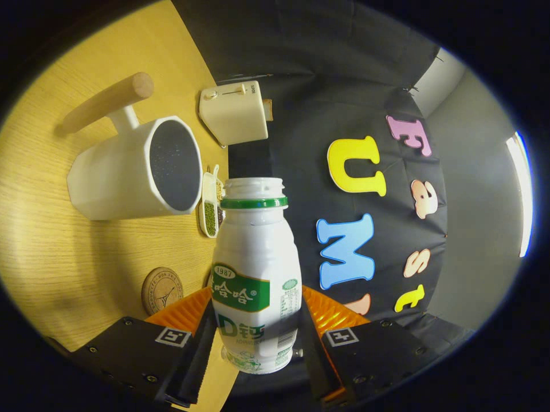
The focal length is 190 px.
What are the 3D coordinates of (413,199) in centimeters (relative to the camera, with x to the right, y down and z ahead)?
(68.7, -4.3, 74.6)

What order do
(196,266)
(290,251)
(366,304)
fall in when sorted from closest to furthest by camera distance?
(290,251) → (196,266) → (366,304)

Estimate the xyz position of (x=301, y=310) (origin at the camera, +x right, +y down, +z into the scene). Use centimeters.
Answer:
(2.0, 8.1, 10.8)

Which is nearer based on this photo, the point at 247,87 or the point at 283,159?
the point at 247,87

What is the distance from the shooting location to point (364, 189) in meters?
0.740

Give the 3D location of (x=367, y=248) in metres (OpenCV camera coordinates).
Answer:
(0.410, 0.208, 0.735)

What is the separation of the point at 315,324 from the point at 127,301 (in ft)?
0.627

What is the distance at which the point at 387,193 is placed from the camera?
2.436 ft

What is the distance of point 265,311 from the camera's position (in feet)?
0.286

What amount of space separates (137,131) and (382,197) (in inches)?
34.28

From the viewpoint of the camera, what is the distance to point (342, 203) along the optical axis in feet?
2.415

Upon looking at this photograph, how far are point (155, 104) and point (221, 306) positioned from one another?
33.2 cm

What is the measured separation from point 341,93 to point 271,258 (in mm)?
1007

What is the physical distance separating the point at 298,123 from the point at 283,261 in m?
0.789

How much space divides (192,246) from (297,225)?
18.44 inches

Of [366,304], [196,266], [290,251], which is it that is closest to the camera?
[290,251]

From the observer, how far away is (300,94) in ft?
2.423

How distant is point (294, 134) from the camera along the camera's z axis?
0.737m

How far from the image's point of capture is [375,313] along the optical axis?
731 millimetres

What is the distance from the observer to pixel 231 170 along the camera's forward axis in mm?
731

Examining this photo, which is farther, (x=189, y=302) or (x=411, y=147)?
(x=411, y=147)

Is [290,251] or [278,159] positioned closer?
[290,251]

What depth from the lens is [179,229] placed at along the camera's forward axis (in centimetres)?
30.0
